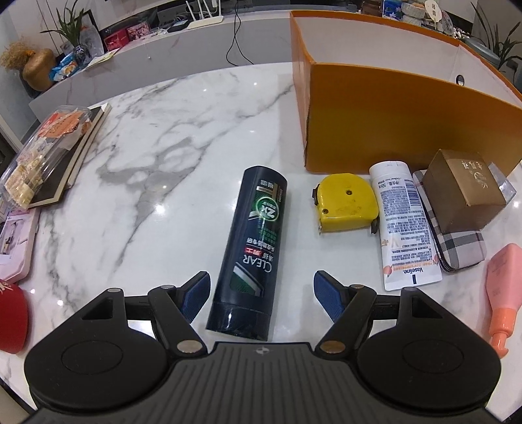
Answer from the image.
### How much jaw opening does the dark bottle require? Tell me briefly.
That'd be about 3.8 cm.

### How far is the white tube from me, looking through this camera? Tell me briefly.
17.3 cm, roughly.

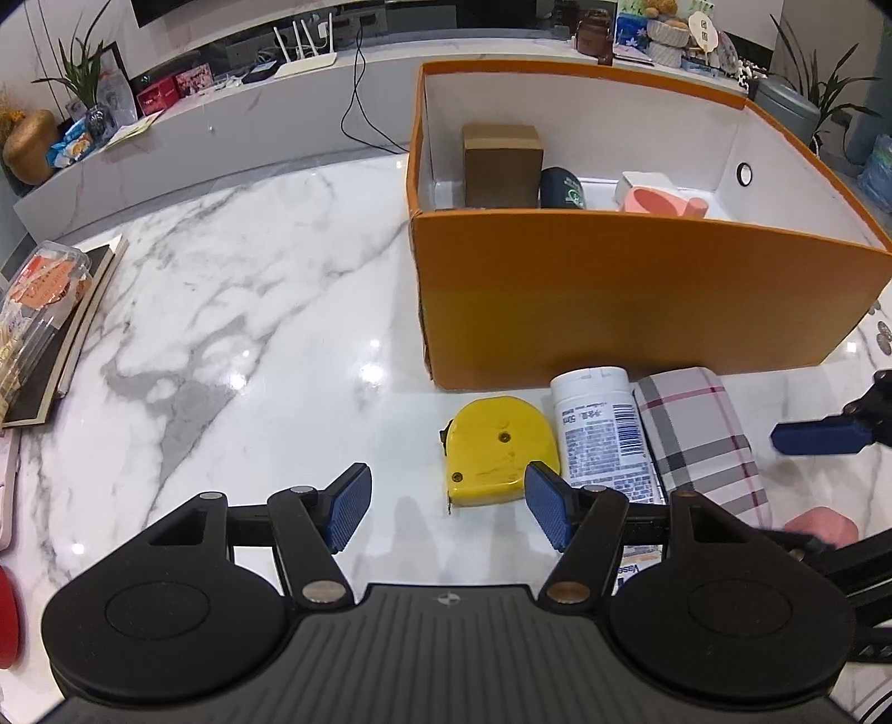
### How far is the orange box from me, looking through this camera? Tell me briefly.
15.9 cm, roughly.

